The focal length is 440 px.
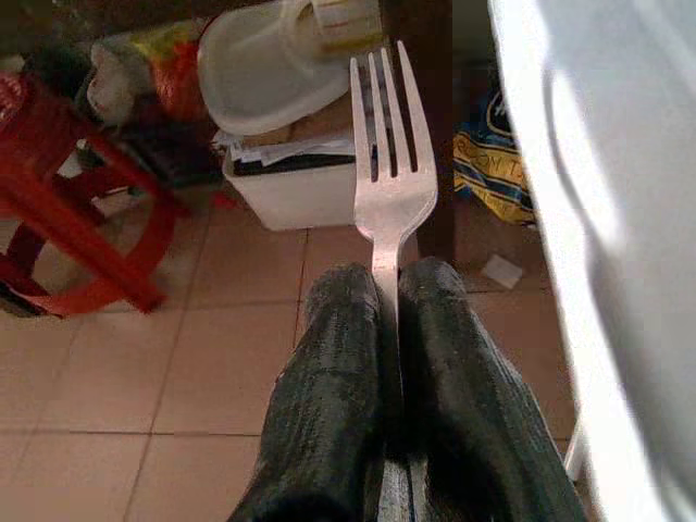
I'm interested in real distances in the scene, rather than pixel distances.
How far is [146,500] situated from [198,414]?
171mm

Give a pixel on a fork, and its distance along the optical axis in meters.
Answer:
[396,201], 0.116 meters

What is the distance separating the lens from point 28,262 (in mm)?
1053

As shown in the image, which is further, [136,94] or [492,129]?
[136,94]

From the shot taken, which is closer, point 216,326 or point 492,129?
point 492,129

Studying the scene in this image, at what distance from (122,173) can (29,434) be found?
23.50 inches

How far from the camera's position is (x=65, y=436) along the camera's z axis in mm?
912

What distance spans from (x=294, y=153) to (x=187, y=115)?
37.5 centimetres

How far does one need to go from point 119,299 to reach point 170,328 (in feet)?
0.52

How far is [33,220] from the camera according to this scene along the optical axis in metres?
0.83

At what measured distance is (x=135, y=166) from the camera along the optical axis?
1.01 meters

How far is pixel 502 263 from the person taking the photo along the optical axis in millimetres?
913

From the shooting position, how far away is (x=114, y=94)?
1030 millimetres

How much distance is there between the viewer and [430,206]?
0.374 ft

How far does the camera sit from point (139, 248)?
98.4 centimetres

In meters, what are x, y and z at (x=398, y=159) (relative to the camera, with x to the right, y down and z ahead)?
(0.015, -0.027, 0.124)

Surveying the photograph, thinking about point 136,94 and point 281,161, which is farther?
point 136,94

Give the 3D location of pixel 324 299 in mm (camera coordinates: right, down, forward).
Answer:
(-4, 8, 78)
